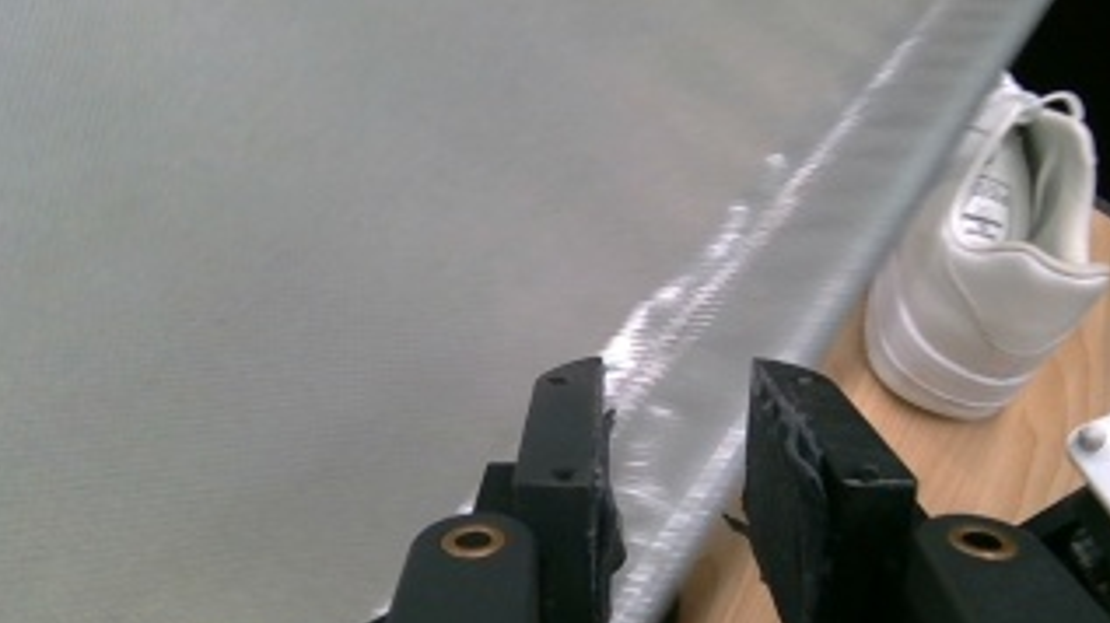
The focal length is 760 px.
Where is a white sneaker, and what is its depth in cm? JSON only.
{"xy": [985, 288], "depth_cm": 33.0}
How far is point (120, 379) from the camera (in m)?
0.13
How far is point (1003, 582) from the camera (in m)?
0.07
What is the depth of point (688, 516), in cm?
10.9
